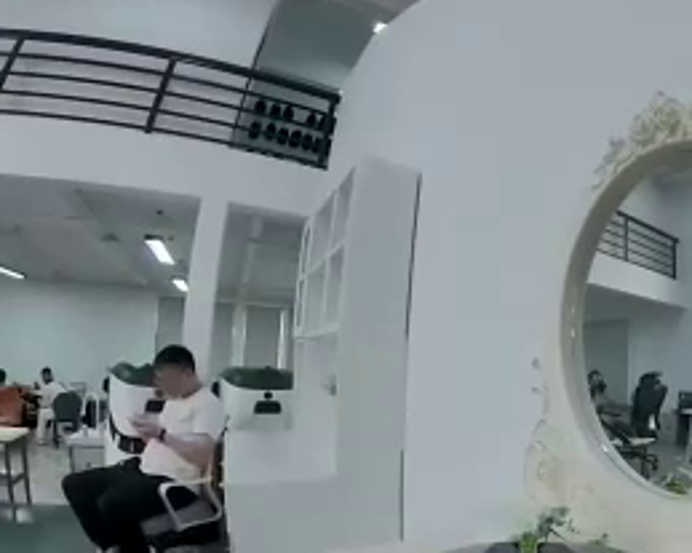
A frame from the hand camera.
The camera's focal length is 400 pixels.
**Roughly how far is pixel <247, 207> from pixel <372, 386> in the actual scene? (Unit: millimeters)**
Just about 2632 mm.

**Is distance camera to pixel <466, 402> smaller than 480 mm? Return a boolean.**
False

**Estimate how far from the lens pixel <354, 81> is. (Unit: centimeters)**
About 382.0 cm.

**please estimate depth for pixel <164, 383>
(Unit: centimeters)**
Looks like 220.3 cm.

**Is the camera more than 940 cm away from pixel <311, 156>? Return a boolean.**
False

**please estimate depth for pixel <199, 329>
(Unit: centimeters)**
Its depth is about 338.4 cm.

